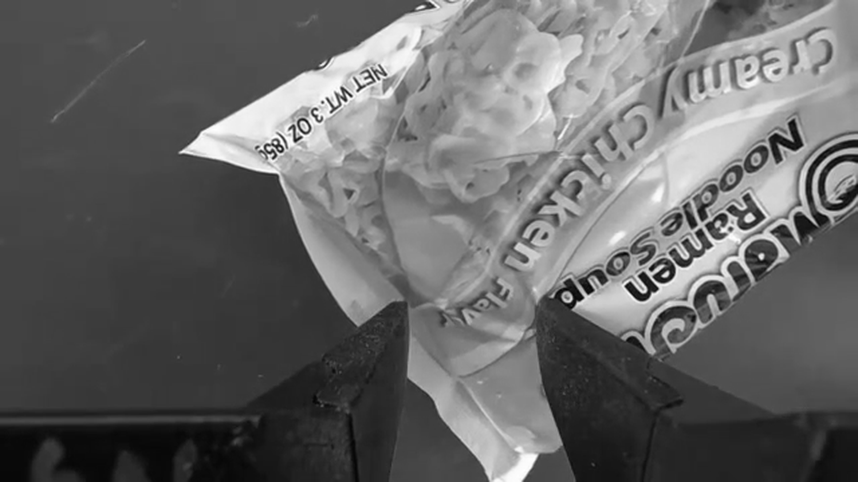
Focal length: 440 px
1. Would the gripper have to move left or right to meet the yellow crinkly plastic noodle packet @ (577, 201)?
Right
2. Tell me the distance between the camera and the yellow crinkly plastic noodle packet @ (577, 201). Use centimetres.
9.8 centimetres
